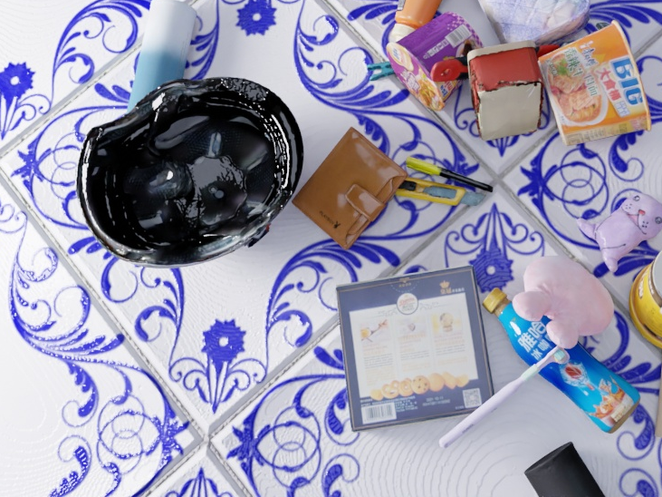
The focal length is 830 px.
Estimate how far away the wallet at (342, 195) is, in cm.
110.0
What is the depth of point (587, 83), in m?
1.014
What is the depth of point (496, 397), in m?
0.975
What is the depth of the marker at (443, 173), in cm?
111.2
